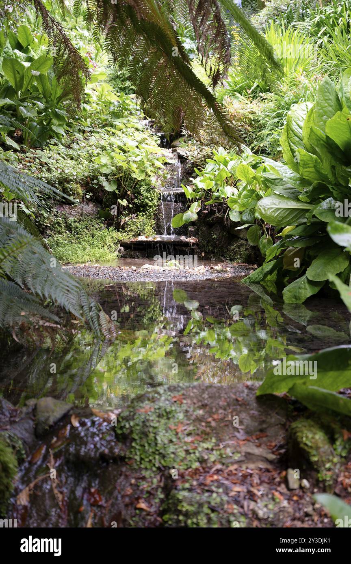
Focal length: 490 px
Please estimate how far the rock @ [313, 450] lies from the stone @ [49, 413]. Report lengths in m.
Around 1.279 m.
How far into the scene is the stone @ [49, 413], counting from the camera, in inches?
Around 97.1 in.
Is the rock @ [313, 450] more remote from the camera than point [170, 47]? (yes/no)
No.
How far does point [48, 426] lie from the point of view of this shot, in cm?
Around 244.1 cm.
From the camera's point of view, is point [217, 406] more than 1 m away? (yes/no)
Yes.
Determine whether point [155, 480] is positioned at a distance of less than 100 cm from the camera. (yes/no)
No.
